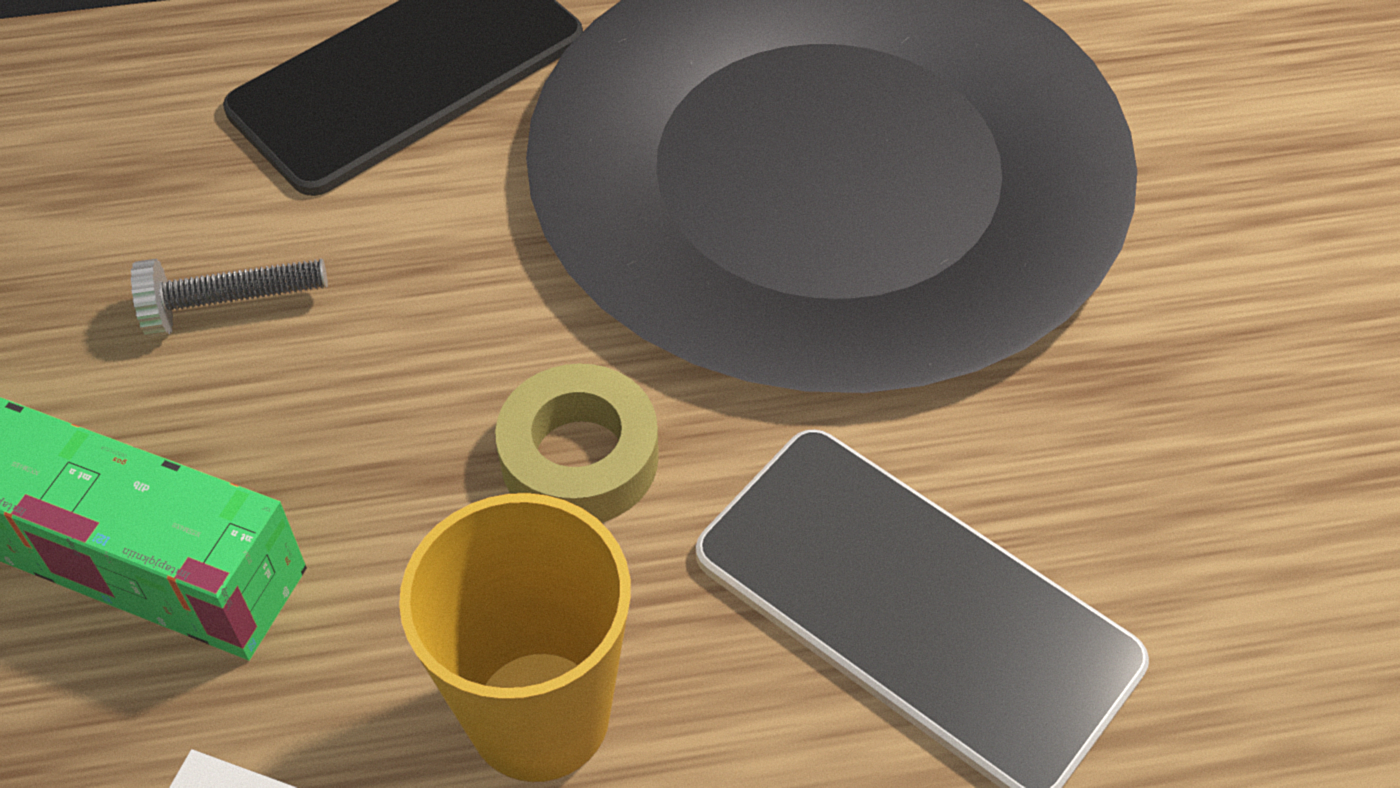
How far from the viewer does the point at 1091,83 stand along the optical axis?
686 mm

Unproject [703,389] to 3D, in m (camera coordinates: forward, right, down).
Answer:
(0.614, 0.001, -0.002)

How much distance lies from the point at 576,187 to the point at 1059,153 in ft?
0.64

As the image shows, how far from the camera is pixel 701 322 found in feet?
2.02

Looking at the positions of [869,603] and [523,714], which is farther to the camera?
[869,603]

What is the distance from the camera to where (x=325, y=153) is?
2.204 ft

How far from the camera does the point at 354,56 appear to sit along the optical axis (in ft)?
2.31

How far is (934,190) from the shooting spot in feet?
2.18

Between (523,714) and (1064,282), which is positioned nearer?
(523,714)

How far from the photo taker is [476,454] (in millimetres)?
597

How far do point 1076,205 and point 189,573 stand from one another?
36.1cm

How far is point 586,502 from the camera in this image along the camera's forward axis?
568 millimetres

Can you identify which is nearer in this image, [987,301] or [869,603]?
[869,603]

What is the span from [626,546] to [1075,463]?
165 mm

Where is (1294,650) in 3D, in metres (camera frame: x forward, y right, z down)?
(0.552, 0.199, 0.086)

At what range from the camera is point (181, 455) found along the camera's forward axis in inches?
23.52
